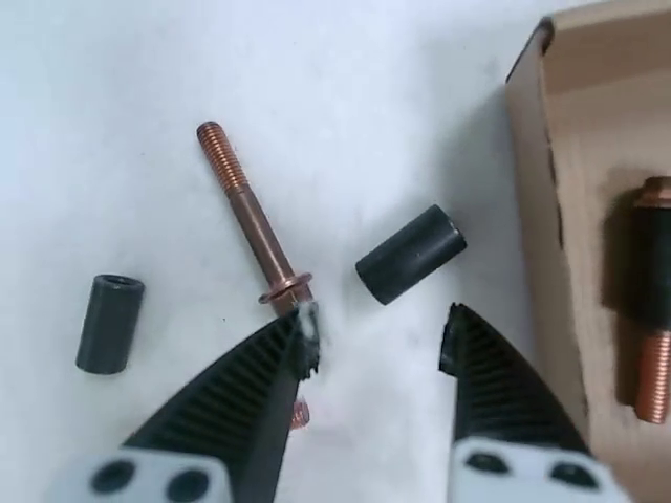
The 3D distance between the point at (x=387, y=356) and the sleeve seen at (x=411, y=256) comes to 4.0 cm.
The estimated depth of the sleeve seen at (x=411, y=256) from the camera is 15.7 cm.
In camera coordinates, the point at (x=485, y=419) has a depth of 8.8 cm.
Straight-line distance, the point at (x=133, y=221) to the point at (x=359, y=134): 9.4 cm.
